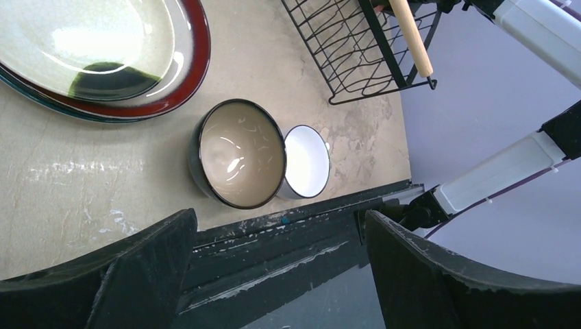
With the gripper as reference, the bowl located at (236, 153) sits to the left.
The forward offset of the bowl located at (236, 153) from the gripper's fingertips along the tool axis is 19.0 cm.
